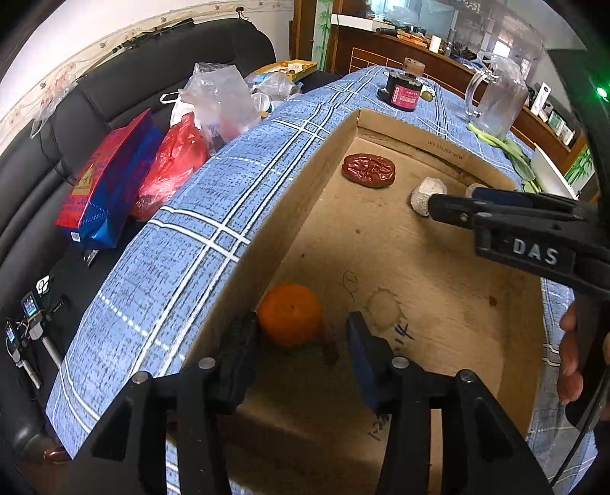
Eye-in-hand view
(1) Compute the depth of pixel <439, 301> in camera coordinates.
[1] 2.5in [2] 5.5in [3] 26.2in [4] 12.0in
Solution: 2
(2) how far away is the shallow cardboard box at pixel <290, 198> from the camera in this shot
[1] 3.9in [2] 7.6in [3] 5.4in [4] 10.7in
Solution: 3
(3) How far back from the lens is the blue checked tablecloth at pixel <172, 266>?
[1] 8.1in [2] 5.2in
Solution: 2
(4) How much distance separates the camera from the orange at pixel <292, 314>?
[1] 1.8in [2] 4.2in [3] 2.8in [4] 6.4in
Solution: 2
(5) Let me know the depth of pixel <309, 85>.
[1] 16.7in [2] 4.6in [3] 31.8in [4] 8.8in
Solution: 3
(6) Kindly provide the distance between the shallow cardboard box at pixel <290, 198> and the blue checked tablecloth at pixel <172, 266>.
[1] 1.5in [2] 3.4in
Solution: 2
